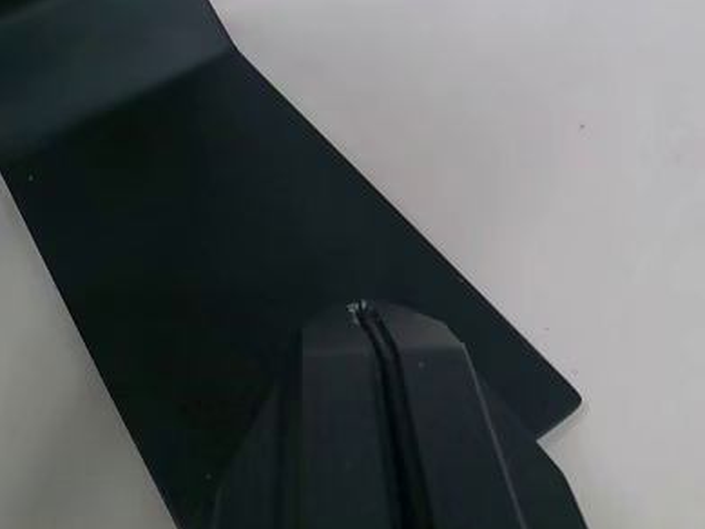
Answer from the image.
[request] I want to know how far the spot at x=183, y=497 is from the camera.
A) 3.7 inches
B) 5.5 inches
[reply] A) 3.7 inches
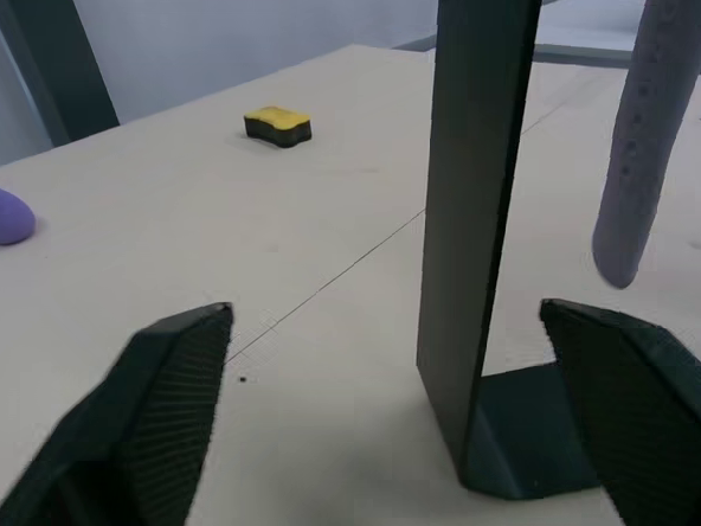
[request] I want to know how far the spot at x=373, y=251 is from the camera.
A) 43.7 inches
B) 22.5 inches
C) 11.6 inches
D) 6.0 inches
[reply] C) 11.6 inches
